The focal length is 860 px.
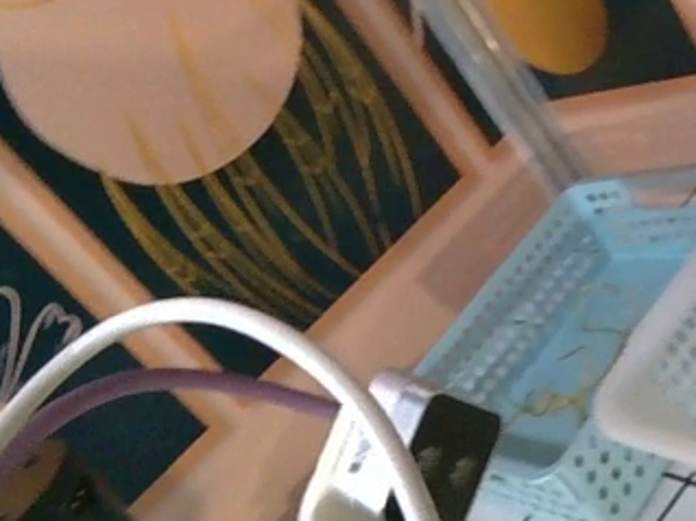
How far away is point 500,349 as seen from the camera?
2.318 feet

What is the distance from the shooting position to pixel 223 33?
0.777 meters

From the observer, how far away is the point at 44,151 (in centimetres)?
72.3

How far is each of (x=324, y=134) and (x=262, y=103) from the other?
0.208 feet

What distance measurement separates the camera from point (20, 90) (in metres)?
0.714

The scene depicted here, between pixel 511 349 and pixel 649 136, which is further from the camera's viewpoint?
pixel 649 136

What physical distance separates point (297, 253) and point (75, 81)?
23.7cm

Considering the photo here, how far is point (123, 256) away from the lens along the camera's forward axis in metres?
0.751

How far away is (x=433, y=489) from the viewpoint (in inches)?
9.68

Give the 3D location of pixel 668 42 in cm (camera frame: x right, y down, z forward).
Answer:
(26.6, -18.1, 69.3)

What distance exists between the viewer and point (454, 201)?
87.8cm

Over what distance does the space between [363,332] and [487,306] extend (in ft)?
0.569

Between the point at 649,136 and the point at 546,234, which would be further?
the point at 649,136

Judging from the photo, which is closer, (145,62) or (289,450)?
(145,62)

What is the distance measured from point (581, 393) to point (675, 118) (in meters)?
0.273

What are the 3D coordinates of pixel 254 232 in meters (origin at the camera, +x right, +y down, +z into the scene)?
(-0.083, -0.025, 0.797)

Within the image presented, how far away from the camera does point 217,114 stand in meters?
0.779

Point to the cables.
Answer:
(184, 319)
